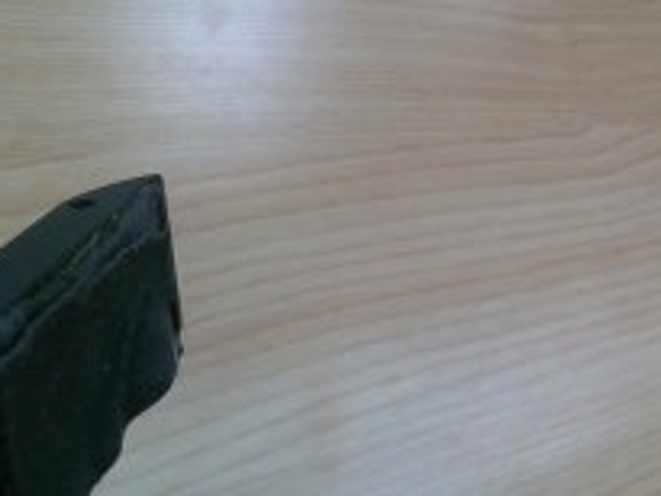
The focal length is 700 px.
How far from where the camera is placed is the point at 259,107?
19.9cm

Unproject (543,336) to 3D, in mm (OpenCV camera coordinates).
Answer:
(53, 22, 169)

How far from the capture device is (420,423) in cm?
14.7

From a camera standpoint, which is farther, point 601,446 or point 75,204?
point 601,446

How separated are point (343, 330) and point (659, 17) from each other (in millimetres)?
242

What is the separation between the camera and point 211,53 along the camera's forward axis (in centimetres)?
20.8

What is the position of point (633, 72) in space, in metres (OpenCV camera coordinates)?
(0.122, -0.071, 0.263)

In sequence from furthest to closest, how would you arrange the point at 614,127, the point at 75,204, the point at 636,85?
the point at 636,85, the point at 614,127, the point at 75,204

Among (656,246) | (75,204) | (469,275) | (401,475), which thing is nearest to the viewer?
(75,204)

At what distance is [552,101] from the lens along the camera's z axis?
9.30 inches

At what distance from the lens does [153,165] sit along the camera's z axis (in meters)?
0.18

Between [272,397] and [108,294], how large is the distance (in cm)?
7.1

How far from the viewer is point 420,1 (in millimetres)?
257

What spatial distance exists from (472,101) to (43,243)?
0.17 m

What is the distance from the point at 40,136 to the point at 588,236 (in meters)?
0.15

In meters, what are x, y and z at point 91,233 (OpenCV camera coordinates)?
(-0.025, -0.002, 0.078)

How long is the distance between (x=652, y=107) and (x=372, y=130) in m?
0.12

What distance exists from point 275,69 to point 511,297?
3.85 inches

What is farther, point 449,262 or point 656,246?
point 656,246

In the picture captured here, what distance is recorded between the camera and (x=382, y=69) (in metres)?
0.22

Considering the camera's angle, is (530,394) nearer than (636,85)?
Yes

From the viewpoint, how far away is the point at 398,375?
0.504 ft

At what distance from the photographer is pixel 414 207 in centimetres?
18.7
